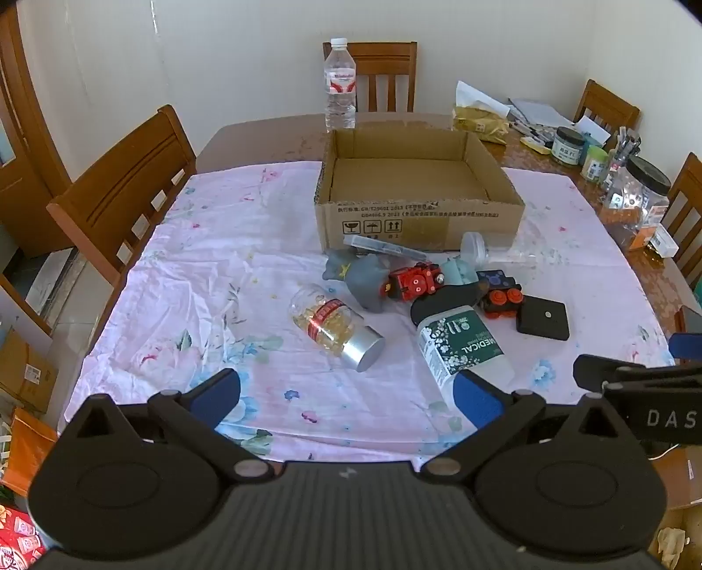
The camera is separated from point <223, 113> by 130.8 centimeters.
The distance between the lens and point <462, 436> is 25.9 centimeters.
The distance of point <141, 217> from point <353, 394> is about 55.6 centimeters.
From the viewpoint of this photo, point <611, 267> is 37.9 centimeters away.
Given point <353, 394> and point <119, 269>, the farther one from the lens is point <119, 269>.
